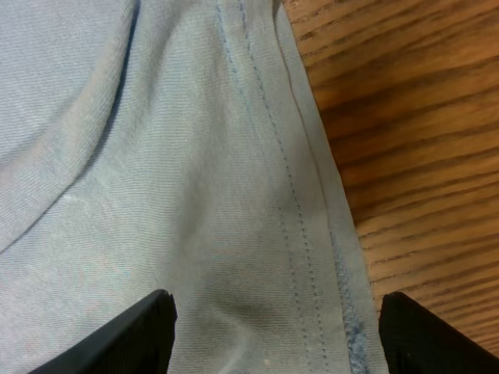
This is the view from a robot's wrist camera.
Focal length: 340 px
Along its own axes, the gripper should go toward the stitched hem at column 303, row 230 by 0.9cm right and 0.6cm up.
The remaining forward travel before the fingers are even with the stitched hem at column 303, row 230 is 3.2cm.
